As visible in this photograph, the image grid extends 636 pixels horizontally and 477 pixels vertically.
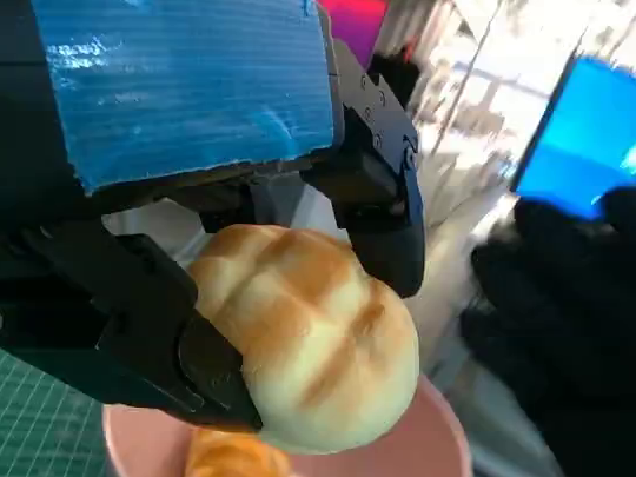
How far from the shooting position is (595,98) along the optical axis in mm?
1055

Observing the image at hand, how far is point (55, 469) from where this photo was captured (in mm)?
284

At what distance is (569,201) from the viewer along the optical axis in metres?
1.117

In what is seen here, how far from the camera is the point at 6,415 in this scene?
305mm

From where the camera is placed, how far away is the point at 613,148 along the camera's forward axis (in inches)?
42.17

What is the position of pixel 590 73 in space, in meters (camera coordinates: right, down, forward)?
(0.642, -0.388, 1.045)

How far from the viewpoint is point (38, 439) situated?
11.70 inches

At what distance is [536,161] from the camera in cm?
111.4

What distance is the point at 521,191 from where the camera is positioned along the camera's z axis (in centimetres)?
113.7

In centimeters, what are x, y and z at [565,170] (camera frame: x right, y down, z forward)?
(61.0, -16.8, 110.3)

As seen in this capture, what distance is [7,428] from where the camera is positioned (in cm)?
29.7

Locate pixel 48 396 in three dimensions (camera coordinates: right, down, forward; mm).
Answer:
(-187, 110, 329)
